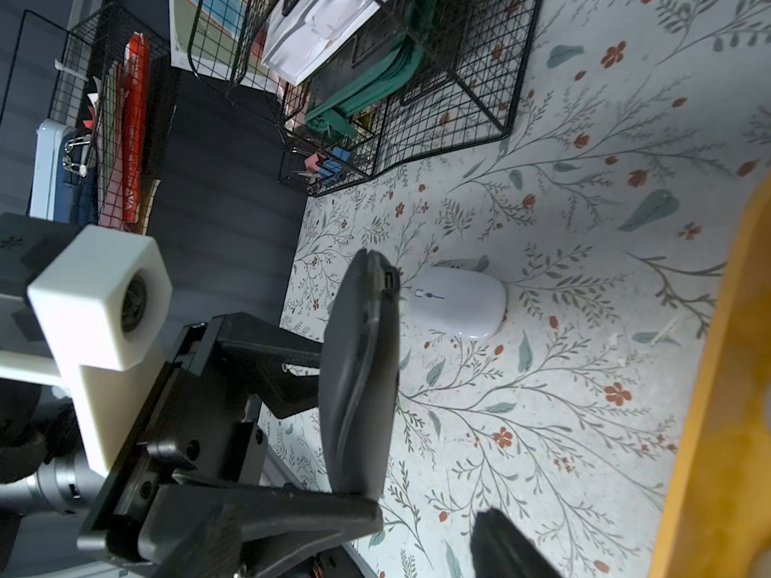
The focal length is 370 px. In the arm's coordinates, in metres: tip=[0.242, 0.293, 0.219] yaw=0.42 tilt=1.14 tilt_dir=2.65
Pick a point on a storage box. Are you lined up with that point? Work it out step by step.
Storage box: at (733, 394)
Spot straight below the gripper: (650, 489)
Offset right in the picture ≈ 0.053 m
Offset up in the picture ≈ 0.042 m
Picture right, in the arm's axes = (cos(yaw), sin(yaw)) = (cos(0.42), sin(0.42)) = (0.913, 0.408)
Picture up, in the arm's axes = (-sin(yaw), cos(yaw)) = (-0.408, 0.913)
Move = offset right · picture right + offset up · picture up = 0.053 · (0.913, 0.408) + 0.042 · (-0.408, 0.913) = (0.031, 0.060) m
Goal = tip + move = (0.242, 0.293) + (0.031, 0.060) = (0.273, 0.353) m
Distance to move = √(0.031² + 0.060²) = 0.068 m
Lined up (within 0.02 m)? 0.068 ≥ 0.02, so no
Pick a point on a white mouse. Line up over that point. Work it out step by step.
White mouse: at (459, 302)
Spot straight below the gripper: (650, 489)
Offset right in the picture ≈ -0.104 m
Offset up in the picture ≈ 0.137 m
Picture right, in the arm's axes = (cos(yaw), sin(yaw)) = (cos(0.42), sin(0.42)) = (0.913, 0.408)
Picture up, in the arm's axes = (-sin(yaw), cos(yaw)) = (-0.408, 0.913)
Move = offset right · picture right + offset up · picture up = -0.104 · (0.913, 0.408) + 0.137 · (-0.408, 0.913) = (-0.151, 0.083) m
Goal = tip + move = (0.242, 0.293) + (-0.151, 0.083) = (0.091, 0.376) m
Distance to move = √((-0.151)² + 0.083²) = 0.172 m
Lined up to begin with (within 0.02 m)? 0.172 ≥ 0.02, so no
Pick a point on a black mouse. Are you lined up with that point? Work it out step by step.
Black mouse: at (358, 372)
Spot straight below the gripper: (650, 489)
Offset right in the picture ≈ -0.005 m
Offset up in the picture ≈ 0.040 m
Picture right, in the arm's axes = (cos(yaw), sin(yaw)) = (cos(0.42), sin(0.42)) = (0.913, 0.408)
Picture up, in the arm's axes = (-sin(yaw), cos(yaw)) = (-0.408, 0.913)
Move = offset right · picture right + offset up · picture up = -0.005 · (0.913, 0.408) + 0.040 · (-0.408, 0.913) = (-0.021, 0.034) m
Goal = tip + move = (0.242, 0.293) + (-0.021, 0.034) = (0.221, 0.327) m
Distance to move = √((-0.021)² + 0.034²) = 0.040 m
Lined up (within 0.02 m)? 0.040 ≥ 0.02, so no
